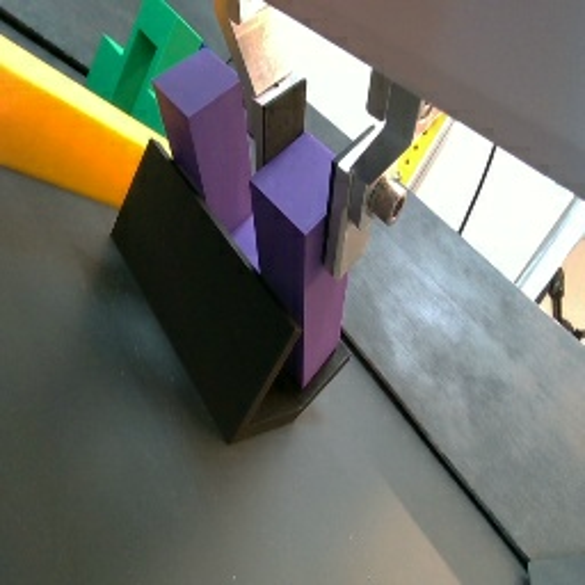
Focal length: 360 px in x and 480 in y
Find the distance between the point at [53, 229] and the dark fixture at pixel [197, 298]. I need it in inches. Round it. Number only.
3
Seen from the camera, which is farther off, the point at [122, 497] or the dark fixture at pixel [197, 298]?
dark fixture at pixel [197, 298]
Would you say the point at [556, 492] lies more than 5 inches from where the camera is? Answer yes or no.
yes
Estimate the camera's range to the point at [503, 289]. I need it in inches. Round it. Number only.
16
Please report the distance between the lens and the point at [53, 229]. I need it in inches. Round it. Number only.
7
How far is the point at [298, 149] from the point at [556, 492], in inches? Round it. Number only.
13
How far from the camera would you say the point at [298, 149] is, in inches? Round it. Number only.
5
